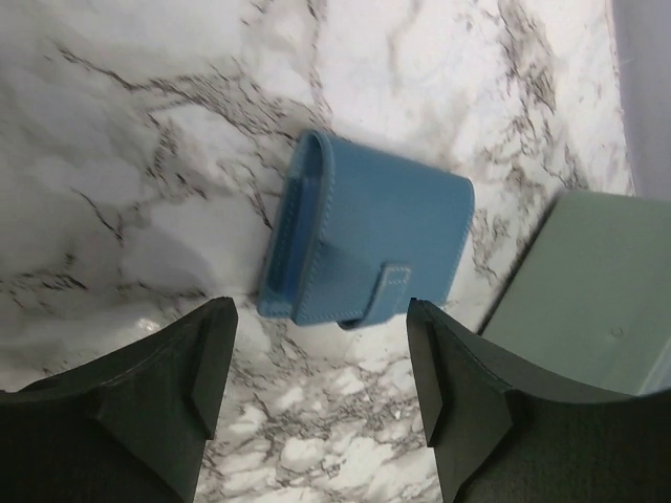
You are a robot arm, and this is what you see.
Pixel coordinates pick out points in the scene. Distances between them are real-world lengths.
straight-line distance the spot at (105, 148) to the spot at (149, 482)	3.5 inches.
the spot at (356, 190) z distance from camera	6.0 inches.
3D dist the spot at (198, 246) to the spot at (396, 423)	8.5 inches.
